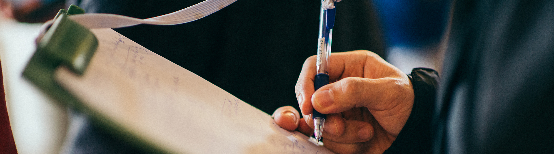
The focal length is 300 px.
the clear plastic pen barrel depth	25 centimeters
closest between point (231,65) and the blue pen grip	The blue pen grip
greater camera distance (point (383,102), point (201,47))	Point (201,47)
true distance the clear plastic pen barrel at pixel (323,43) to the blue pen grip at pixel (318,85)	4 centimeters
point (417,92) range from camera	25 centimeters
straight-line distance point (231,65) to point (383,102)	18 centimeters
